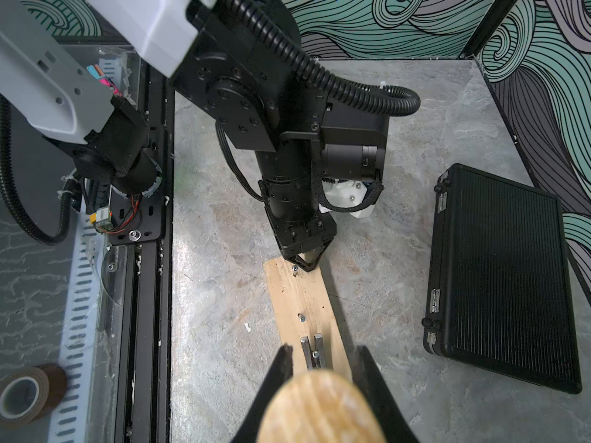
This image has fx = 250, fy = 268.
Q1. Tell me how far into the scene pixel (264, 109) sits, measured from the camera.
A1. approximately 164 millimeters

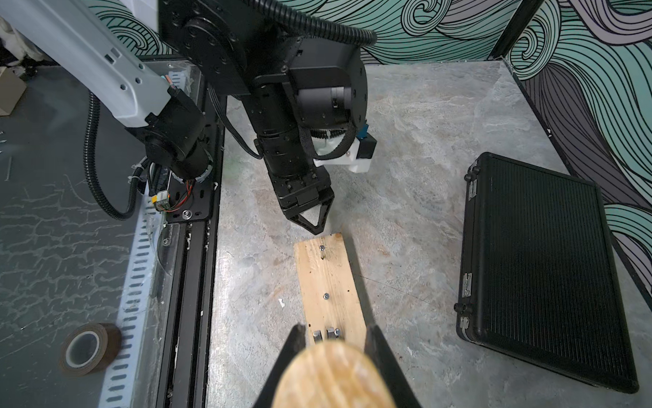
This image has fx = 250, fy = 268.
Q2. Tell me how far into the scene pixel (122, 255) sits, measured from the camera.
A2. approximately 398 millimeters

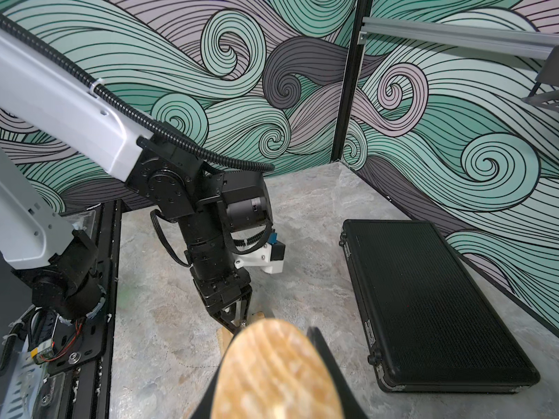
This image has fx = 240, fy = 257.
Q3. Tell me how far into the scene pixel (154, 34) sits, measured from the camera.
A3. approximately 509 millimeters

